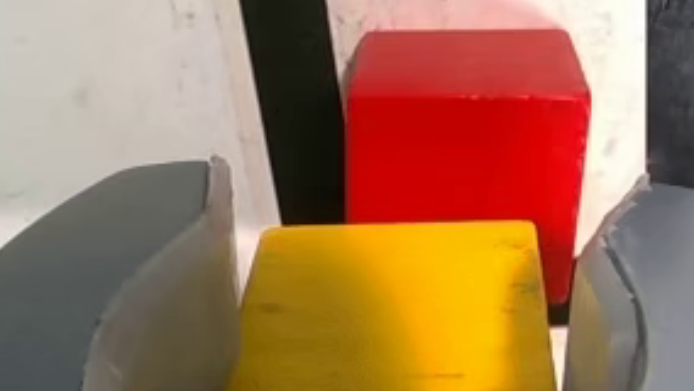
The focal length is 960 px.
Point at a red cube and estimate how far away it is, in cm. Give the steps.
Position in the image: (465, 118)
Edge pixels: (347, 144), (583, 170)
Span in the image = sqrt((583 - 347)^2 + (170 - 144)^2) = 237 px
Real span ≈ 4.0 cm
Distance = focal length * real span / span in the image = 960 * 4.0 / 237 = 16.2 cm
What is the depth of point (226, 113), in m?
0.212
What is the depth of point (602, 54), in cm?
19.0
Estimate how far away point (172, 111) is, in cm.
21.4
